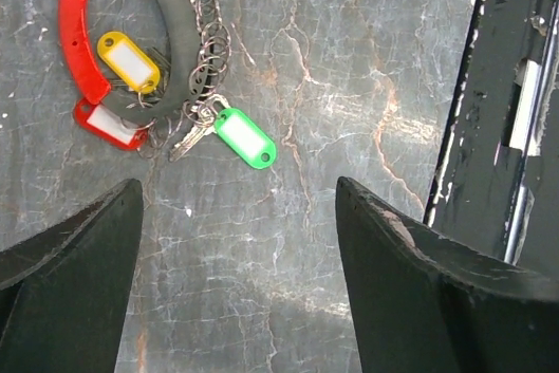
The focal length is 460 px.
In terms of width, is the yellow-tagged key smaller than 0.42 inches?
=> nope
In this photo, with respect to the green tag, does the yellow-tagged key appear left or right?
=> left
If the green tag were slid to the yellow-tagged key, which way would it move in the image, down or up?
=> up
